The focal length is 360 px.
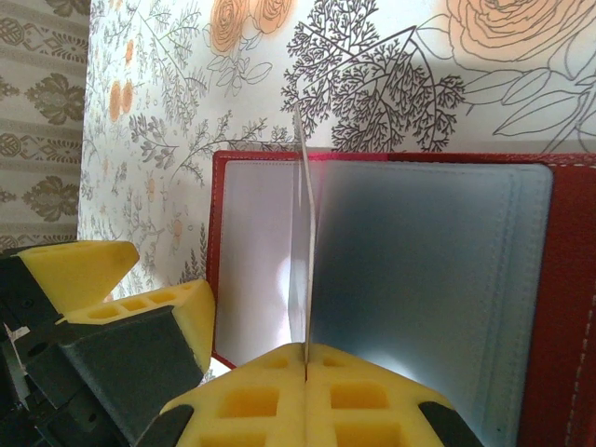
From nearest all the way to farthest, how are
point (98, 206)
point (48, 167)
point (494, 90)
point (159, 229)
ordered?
point (494, 90)
point (159, 229)
point (98, 206)
point (48, 167)

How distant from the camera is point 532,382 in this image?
0.242 feet

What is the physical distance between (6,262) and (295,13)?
190 mm

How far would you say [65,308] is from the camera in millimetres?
215

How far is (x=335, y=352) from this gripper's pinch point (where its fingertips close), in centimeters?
1.3

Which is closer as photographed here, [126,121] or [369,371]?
[369,371]

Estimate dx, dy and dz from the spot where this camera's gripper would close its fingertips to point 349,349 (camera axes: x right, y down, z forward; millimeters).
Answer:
(14, 3, 16)

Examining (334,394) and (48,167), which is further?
(48,167)

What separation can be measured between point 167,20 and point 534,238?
0.271 m

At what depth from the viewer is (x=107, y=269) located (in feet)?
0.753

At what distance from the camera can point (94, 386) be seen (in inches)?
4.82

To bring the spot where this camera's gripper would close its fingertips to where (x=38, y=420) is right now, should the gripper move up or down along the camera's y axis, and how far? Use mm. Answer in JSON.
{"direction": "down", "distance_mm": 33}

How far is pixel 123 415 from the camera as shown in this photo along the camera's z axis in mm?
131

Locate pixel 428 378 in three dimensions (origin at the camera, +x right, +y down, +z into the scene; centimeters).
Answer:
(3.2, 3.9, 9.0)

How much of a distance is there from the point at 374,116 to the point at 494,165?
0.048 meters

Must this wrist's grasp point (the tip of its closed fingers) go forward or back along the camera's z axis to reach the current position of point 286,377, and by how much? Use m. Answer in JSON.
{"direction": "back", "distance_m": 0.021}

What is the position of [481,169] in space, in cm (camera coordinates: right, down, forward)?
(4.1, -1.2, 8.1)

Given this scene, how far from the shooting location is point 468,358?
82 mm

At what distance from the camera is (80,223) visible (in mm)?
474

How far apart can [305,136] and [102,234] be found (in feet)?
1.070

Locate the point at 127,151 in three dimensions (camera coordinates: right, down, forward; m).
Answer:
(-0.154, -0.064, 0.320)

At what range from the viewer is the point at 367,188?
0.106 metres

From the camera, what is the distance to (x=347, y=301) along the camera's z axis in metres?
0.110

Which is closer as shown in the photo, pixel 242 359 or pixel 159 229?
pixel 242 359

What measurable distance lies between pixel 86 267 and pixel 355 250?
18.5cm

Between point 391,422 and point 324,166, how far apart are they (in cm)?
8.3

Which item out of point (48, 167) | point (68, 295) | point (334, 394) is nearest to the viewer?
point (334, 394)
